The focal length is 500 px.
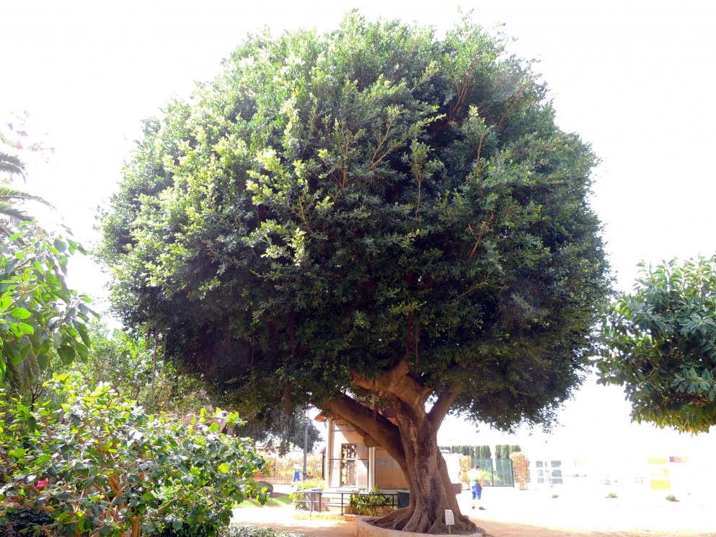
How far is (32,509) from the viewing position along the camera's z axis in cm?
1000

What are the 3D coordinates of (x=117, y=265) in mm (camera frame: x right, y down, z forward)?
(-5131, -54, 10598)

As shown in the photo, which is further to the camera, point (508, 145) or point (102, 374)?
point (102, 374)

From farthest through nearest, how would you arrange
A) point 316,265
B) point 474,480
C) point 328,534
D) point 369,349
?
point 474,480 > point 328,534 > point 369,349 > point 316,265

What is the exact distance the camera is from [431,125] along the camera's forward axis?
10.3 metres

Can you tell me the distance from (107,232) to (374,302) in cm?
671

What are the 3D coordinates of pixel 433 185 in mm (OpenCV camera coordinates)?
(1423, -1566, 9338)

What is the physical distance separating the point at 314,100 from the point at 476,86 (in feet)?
11.2

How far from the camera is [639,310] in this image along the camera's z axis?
32.0 feet

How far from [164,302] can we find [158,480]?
19.2 feet

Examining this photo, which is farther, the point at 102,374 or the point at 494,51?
the point at 102,374

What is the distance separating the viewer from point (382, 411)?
1644cm

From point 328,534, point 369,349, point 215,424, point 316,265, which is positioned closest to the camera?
point 215,424

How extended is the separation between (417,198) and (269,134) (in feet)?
9.67

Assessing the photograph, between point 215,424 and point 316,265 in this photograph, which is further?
point 316,265

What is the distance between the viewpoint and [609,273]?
12.5 m

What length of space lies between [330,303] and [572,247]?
4897mm

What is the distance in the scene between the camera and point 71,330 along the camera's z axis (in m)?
4.03

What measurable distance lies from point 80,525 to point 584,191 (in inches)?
429

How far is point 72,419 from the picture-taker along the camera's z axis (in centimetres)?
505

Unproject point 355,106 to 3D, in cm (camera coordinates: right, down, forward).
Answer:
(-5, -284, 873)

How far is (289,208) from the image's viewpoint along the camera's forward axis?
8.57m

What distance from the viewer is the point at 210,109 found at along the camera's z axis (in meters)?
10.1
